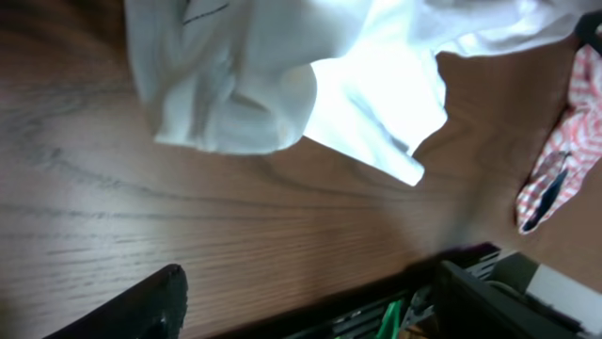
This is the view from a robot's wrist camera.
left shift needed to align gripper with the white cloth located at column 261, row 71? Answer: yep
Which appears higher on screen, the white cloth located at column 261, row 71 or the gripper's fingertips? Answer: the white cloth located at column 261, row 71
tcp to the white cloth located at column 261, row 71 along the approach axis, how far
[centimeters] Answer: 4.5 centimeters
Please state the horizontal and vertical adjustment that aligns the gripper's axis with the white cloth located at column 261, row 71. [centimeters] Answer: left by 1.4 centimeters / up by 5.5 centimeters
